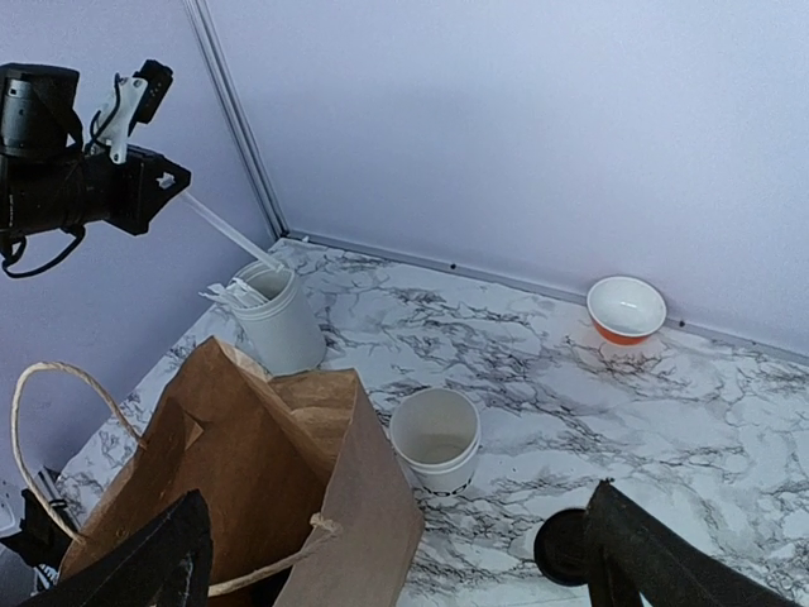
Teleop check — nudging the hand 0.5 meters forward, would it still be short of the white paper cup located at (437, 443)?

no

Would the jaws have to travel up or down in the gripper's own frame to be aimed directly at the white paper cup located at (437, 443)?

You'd move down.

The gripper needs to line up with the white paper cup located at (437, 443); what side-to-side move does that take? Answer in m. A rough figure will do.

About 0.05 meters right.

